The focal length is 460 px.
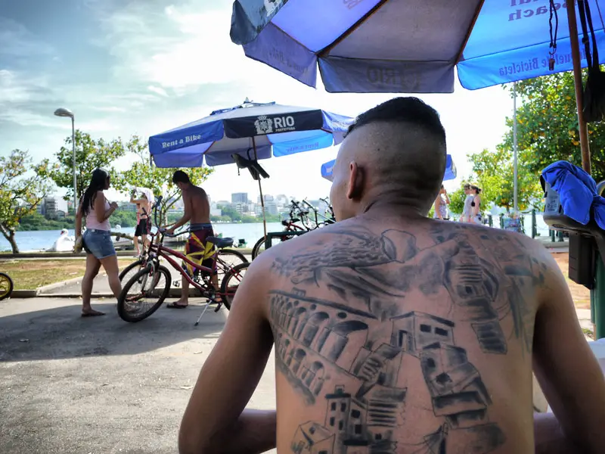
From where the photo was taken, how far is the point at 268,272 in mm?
1132

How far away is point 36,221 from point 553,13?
25.8 m

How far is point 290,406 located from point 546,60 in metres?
4.60

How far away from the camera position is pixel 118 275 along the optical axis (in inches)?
258

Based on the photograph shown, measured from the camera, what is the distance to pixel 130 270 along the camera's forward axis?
679cm

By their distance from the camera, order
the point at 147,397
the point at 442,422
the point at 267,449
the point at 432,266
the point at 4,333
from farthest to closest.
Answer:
1. the point at 4,333
2. the point at 147,397
3. the point at 267,449
4. the point at 432,266
5. the point at 442,422

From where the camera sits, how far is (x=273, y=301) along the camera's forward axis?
3.60 ft

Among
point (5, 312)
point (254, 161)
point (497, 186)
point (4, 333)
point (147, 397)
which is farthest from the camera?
point (497, 186)

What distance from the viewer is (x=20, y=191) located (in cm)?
2117

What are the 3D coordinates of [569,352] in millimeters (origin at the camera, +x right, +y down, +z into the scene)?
(637, 298, 1089)

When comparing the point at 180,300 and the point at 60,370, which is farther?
the point at 180,300

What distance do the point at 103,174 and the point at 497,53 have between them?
16.7ft

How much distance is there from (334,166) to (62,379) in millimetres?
3799

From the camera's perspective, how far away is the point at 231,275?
254 inches

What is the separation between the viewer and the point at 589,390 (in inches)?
42.5

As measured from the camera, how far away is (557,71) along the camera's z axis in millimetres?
4281

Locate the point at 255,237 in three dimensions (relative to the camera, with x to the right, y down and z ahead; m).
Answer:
(-1.43, 0.33, 13.85)

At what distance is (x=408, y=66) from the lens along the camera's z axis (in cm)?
468

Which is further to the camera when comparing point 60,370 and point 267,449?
point 60,370

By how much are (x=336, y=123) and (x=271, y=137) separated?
307 cm

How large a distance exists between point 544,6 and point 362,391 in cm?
430

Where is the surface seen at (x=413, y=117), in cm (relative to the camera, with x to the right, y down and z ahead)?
(30, -30, 124)

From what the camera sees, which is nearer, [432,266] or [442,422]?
[442,422]
